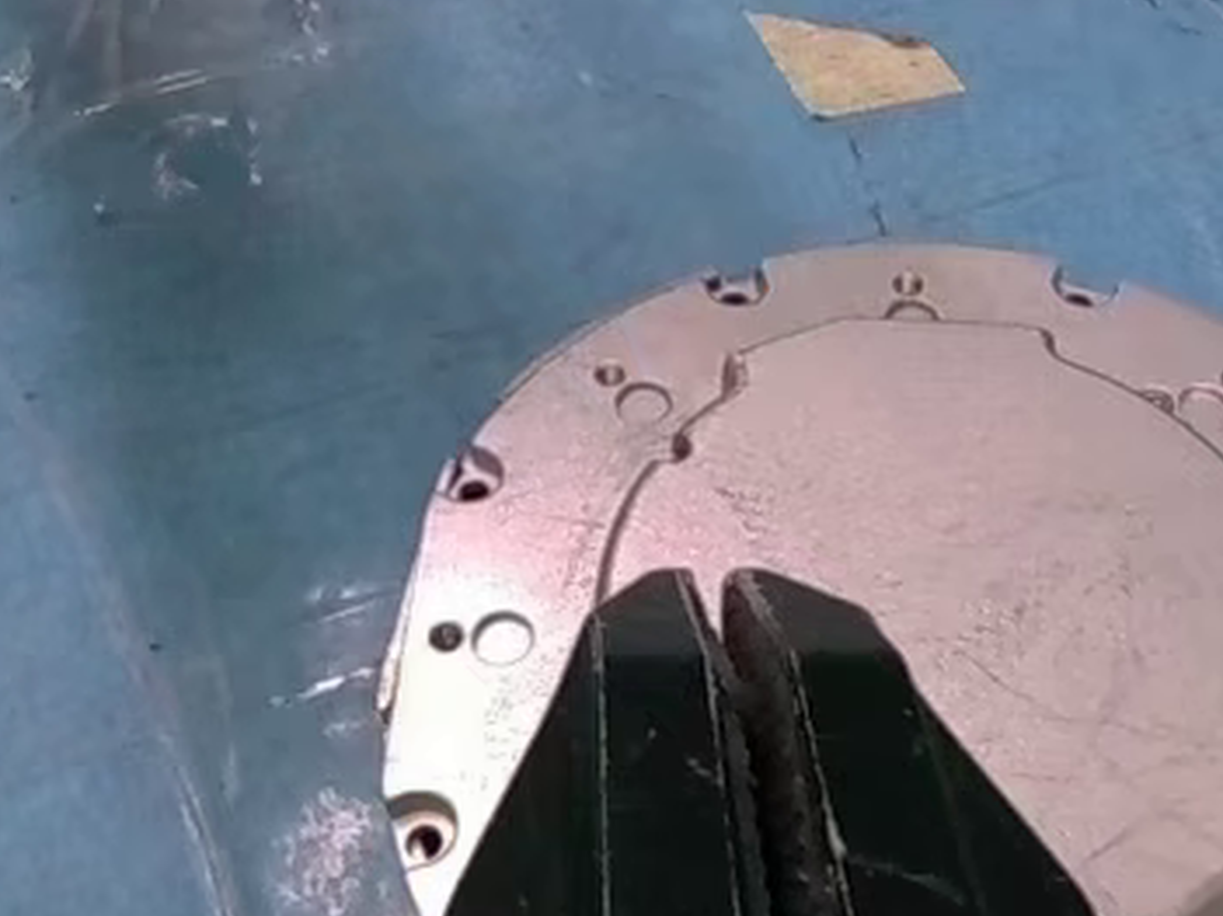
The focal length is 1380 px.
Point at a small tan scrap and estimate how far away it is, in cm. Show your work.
Position in the image: (855, 67)
Endpoints: (771, 61), (960, 92)
Apparent size = √((960 - 771)² + (92 - 61)²) = 192 px
Physical size ≈ 3.0 cm
Distance = focal length · physical size / apparent size = 1380 · 3.0 / 192 = 21.6 cm
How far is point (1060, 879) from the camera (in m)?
0.067
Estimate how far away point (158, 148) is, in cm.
21.7
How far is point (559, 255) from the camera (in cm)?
19.7
